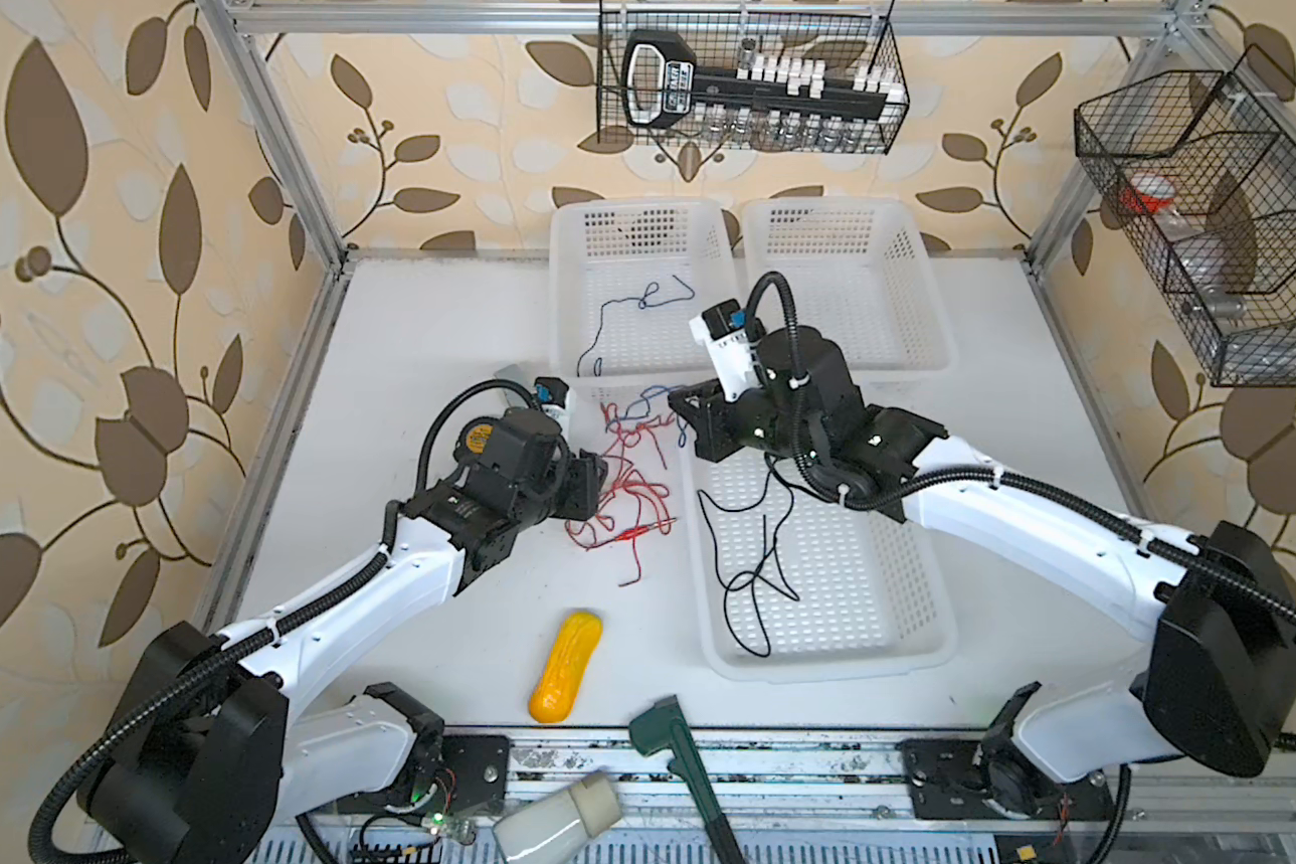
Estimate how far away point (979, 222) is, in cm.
118.4
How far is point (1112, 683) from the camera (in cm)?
55.5
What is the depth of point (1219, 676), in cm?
40.8
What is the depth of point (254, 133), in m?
1.05
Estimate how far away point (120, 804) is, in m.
0.42
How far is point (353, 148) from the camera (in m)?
1.11
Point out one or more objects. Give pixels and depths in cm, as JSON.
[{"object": "black cable", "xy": [771, 651], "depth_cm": 82.2}, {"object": "red object in wire basket", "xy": [1154, 192], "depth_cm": 81.6}, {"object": "yellow plastic corn toy", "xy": [575, 647], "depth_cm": 80.3}, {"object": "aluminium frame", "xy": [500, 772], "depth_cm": 74.9}, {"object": "black socket holder tool", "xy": [662, 80], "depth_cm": 85.1}, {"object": "green handled wrench", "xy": [663, 726], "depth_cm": 77.5}]
